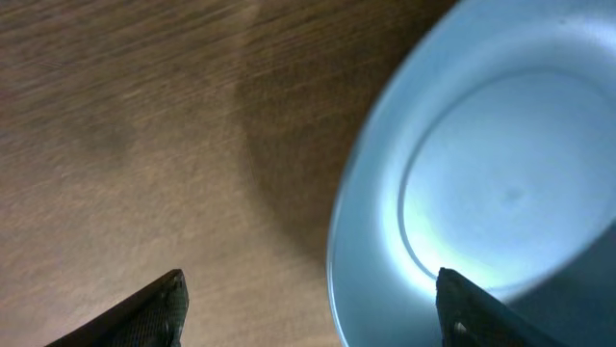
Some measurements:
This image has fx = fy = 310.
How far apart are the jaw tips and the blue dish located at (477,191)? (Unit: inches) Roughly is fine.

4

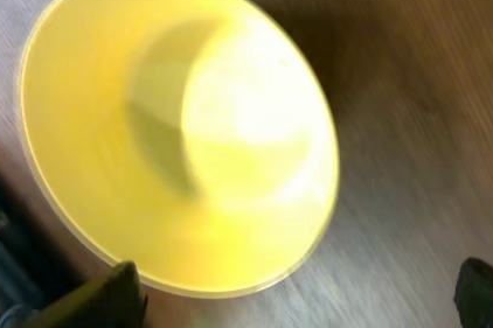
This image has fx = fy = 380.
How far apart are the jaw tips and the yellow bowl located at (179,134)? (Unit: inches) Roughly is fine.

4

